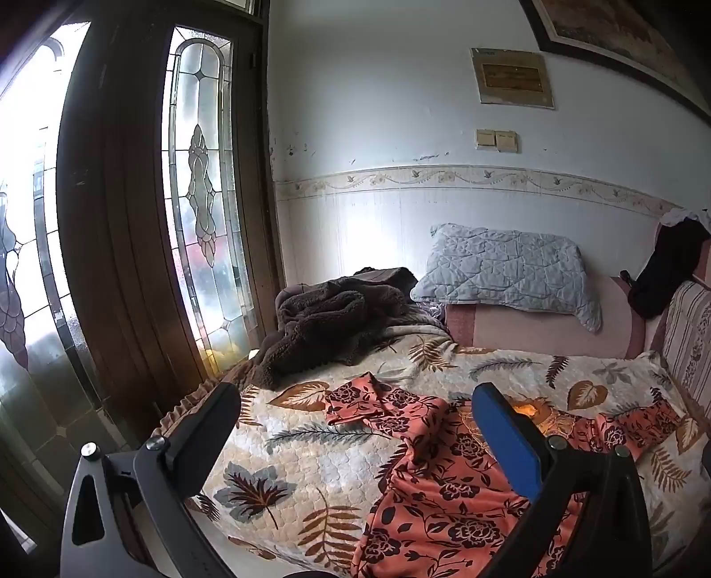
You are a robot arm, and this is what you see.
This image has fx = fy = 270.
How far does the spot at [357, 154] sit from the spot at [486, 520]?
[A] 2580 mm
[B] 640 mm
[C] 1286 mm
C
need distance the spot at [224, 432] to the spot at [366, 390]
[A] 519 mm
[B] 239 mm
A
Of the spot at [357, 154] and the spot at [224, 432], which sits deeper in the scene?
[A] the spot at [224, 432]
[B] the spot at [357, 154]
B
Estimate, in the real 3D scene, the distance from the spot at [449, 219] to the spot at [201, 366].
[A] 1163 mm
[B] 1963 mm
A
